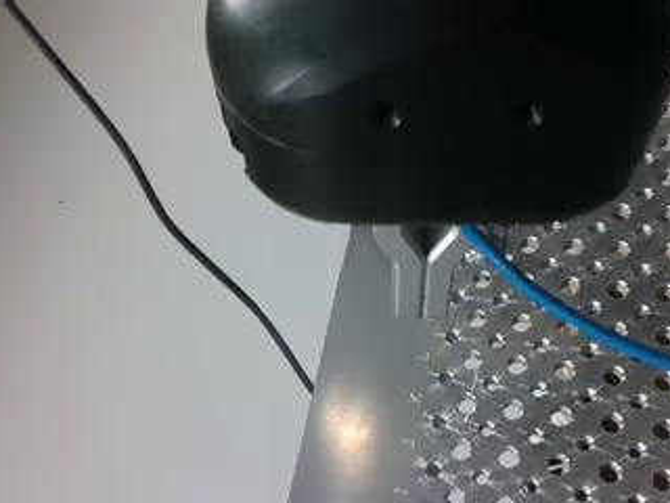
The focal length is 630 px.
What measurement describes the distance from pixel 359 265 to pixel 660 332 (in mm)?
143

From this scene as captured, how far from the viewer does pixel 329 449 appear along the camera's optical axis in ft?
0.932

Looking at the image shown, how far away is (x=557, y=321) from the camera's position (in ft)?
0.924

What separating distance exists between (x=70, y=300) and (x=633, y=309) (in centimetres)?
113.3

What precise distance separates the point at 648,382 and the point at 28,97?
154.4 cm

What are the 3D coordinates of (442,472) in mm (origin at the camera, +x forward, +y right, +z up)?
(266, 46, -94)

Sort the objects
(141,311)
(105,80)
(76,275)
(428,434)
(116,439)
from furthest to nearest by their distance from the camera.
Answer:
(105,80) → (76,275) → (141,311) → (116,439) → (428,434)

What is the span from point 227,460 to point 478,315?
2.612ft

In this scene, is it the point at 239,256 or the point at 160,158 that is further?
the point at 160,158

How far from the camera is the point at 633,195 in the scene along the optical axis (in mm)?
297

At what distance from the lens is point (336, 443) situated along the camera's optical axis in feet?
0.933

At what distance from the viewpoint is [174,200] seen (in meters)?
1.210

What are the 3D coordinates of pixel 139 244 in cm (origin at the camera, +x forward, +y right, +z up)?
(122.7, -36.7, 1.3)

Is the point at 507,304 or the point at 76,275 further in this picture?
the point at 76,275

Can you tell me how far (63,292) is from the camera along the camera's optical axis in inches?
48.52

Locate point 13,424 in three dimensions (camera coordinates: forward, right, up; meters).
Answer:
(1.133, -0.554, -0.300)

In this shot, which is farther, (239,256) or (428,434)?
(239,256)

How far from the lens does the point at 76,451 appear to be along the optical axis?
1078mm

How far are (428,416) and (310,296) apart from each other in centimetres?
75.7

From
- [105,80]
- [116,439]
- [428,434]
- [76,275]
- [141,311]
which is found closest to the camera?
[428,434]

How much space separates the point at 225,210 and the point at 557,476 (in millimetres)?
971

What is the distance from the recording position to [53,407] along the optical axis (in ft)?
3.697

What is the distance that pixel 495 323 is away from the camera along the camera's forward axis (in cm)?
28.8
